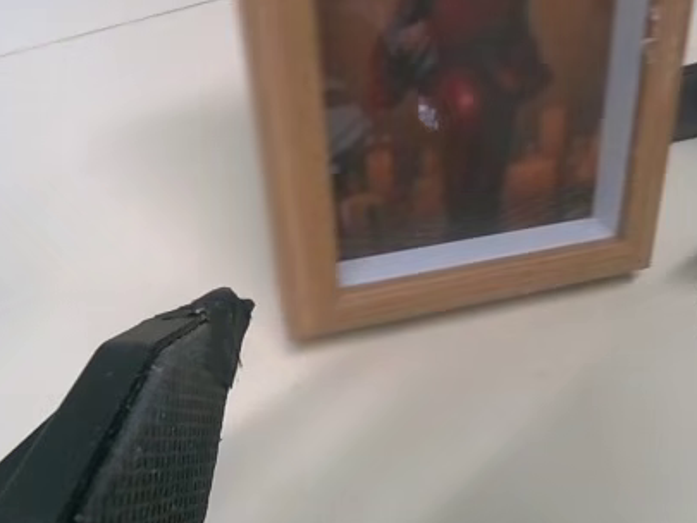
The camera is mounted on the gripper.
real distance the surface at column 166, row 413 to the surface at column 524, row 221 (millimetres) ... 149
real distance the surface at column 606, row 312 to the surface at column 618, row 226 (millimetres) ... 27
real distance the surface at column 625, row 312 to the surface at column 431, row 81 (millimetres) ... 93
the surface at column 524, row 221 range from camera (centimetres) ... 20.4
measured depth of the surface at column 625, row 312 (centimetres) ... 20.1
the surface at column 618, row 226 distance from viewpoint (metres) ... 0.202
